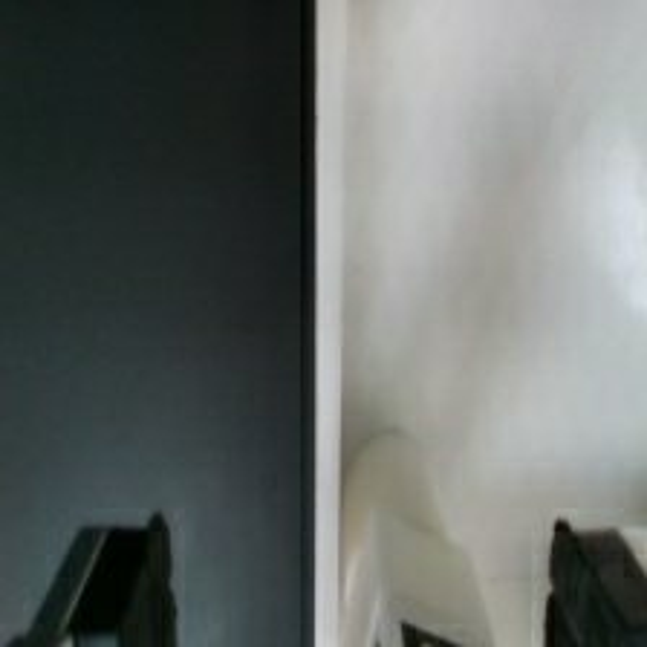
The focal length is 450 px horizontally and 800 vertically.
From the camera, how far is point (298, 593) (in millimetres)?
171

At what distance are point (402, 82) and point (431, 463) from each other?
7.4 cm

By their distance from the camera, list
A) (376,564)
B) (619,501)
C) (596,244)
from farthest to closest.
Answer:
(619,501)
(596,244)
(376,564)

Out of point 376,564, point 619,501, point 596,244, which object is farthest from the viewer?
point 619,501

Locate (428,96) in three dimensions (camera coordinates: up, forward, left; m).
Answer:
(0.036, 0.131, -0.029)

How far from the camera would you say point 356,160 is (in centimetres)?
13.4

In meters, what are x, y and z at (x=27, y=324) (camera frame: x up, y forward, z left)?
(-0.001, 0.145, 0.095)

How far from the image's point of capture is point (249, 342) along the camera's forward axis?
0.488ft

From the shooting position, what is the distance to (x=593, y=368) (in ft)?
0.502

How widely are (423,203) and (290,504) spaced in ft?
0.247

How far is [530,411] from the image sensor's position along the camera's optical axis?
15.6 cm

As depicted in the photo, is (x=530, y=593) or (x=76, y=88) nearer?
(x=76, y=88)

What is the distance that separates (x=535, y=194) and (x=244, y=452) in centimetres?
10.5

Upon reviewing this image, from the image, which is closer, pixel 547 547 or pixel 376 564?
pixel 376 564

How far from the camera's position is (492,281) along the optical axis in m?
0.145

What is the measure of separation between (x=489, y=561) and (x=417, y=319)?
63 millimetres

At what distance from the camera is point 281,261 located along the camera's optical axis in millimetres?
143

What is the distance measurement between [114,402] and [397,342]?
0.094 metres

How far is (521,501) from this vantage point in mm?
164

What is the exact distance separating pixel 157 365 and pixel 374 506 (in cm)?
7.4

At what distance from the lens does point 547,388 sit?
154 millimetres

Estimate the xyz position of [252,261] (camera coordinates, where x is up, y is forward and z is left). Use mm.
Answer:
(10, 143, 24)

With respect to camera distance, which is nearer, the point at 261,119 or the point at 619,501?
the point at 261,119
